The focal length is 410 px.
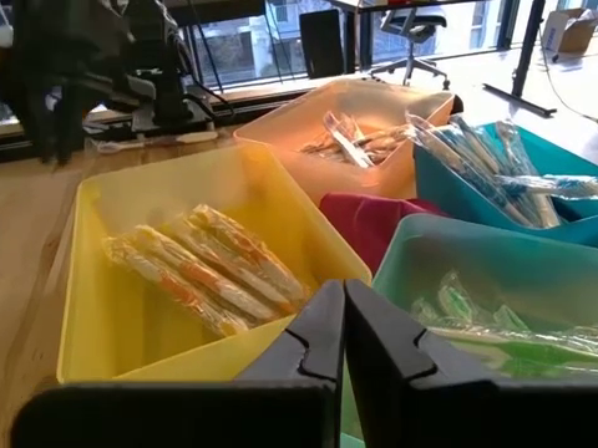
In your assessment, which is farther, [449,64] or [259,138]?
[449,64]

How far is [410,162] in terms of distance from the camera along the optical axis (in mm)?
423

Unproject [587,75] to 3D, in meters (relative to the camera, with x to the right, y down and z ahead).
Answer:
(2.455, -1.268, 3.340)

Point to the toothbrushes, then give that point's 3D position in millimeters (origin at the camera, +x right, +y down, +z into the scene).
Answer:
(202,269), at (-84, 40, 357)

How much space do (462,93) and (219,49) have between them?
6.573 ft

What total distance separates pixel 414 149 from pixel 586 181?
16.1 centimetres

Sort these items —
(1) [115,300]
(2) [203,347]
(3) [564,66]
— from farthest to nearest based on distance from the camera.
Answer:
1. (3) [564,66]
2. (1) [115,300]
3. (2) [203,347]

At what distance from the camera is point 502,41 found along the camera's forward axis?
3.714m

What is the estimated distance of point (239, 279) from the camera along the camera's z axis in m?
0.353

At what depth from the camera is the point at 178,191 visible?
429 millimetres

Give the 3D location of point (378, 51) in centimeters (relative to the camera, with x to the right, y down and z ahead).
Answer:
(69.2, -150.7, 350.2)

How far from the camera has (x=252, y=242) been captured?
39.2 cm

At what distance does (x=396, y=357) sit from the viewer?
64 mm

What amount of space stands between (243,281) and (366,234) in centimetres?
11.3

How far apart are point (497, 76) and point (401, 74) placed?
80.4 centimetres

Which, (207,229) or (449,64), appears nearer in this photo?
(207,229)

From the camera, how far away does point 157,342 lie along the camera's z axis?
30.7cm

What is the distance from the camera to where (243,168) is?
0.444m
